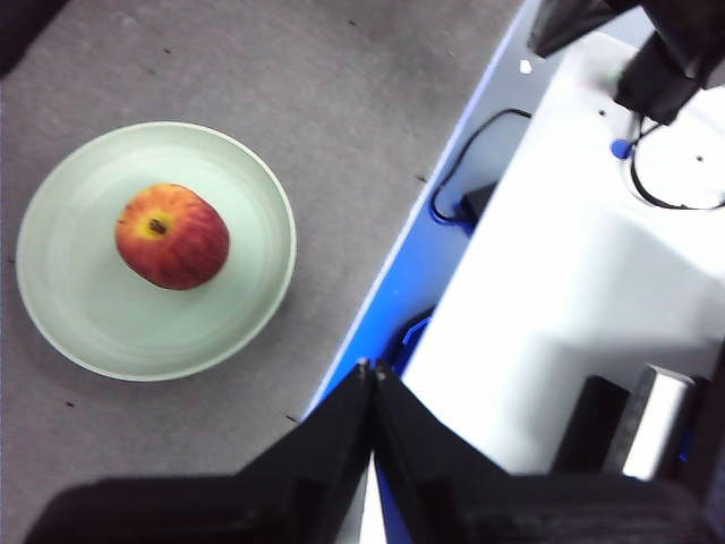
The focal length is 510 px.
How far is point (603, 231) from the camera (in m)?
0.44
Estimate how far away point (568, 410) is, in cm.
40.0
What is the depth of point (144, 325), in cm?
38.1
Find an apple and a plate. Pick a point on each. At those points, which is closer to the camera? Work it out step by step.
Apple: pixel (172, 238), depth ≈ 33.8 cm
Plate: pixel (125, 328), depth ≈ 37.8 cm
Compare the depths: 33.8 < 37.8
Answer: apple
